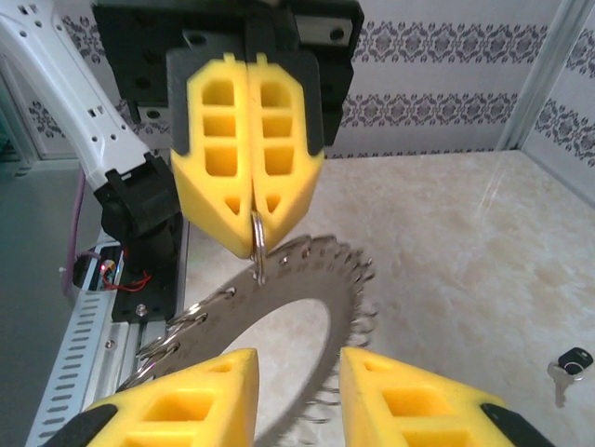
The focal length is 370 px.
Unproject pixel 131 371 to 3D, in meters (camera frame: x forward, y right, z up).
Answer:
(0.381, -0.174, -0.151)

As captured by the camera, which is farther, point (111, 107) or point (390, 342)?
point (390, 342)

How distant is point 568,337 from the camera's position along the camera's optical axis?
1.439ft

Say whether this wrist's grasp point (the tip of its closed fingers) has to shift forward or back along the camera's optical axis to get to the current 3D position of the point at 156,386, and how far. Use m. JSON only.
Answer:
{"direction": "back", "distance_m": 0.023}

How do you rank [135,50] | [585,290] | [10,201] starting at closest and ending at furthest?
[135,50], [585,290], [10,201]

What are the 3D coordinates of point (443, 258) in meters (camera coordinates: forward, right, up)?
(0.534, 0.214, -0.045)

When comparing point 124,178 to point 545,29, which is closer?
point 124,178

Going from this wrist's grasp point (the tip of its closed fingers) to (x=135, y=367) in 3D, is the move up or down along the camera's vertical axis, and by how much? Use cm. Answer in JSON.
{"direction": "down", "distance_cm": 11.3}

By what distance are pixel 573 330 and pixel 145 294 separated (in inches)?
20.86

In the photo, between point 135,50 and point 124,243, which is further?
point 124,243

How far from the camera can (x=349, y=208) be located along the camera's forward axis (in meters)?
0.616

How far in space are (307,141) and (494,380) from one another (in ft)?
1.286

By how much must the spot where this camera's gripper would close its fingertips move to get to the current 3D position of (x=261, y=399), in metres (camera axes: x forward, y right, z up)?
(0.272, -0.037, -0.137)

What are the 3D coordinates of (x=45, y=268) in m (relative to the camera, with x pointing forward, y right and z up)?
(0.479, -0.334, -0.054)

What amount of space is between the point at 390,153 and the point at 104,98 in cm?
61.5

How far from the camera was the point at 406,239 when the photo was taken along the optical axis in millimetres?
561

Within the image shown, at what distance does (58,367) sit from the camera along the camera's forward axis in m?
0.379

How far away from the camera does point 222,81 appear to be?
0.123m

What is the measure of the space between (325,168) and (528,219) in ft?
1.196

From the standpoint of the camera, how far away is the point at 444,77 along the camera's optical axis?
0.742 metres

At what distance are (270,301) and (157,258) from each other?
36.6cm

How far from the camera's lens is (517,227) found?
0.596m

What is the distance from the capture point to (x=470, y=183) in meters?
0.691

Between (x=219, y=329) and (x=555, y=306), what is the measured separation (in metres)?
0.507

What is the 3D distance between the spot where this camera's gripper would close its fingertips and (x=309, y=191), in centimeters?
5.9

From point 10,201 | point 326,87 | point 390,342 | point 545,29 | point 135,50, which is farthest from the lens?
point 545,29

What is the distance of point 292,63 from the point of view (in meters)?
0.130
